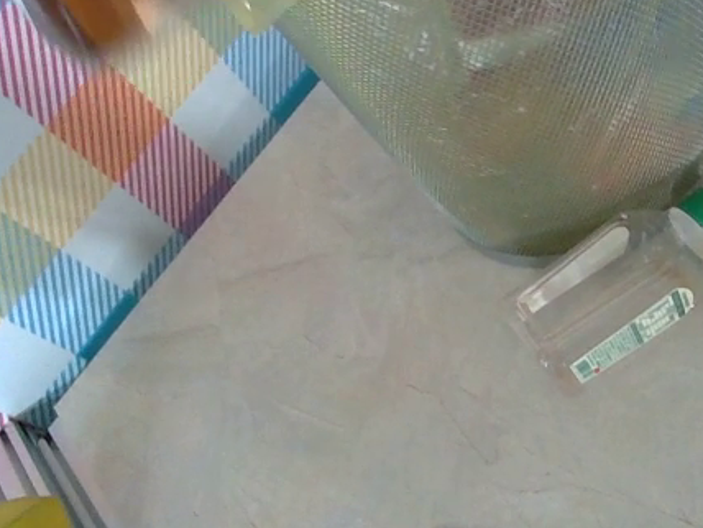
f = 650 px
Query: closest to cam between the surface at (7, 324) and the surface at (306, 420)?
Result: the surface at (306, 420)
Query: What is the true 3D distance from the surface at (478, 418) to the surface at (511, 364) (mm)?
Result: ~41 millimetres
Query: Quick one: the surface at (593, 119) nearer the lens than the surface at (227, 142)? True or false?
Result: true
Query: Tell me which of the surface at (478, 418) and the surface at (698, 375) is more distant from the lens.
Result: the surface at (478, 418)
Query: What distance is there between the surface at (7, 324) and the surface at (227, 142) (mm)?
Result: ~299 millimetres
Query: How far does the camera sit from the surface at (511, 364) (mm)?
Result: ~412 millimetres
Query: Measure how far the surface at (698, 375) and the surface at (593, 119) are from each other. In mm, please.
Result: ~155 millimetres
